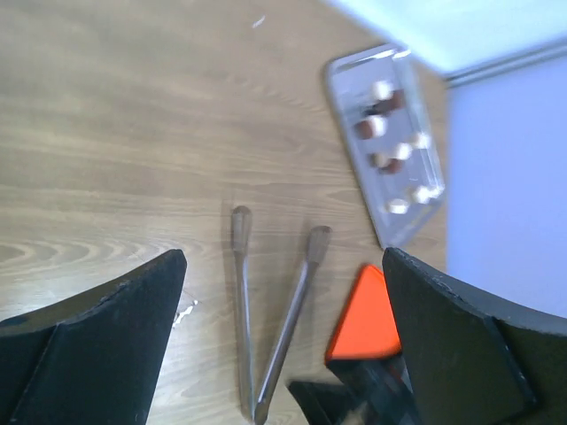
Q: The small white scrap at (x=188, y=310) is to the right of the end effector, true? (Y/N)
A: N.
Q: how far do I still have to push forward to be even with the small white scrap at (x=188, y=310)
Measure in metres. A rough figure will do. Just the number.
A: 0.08
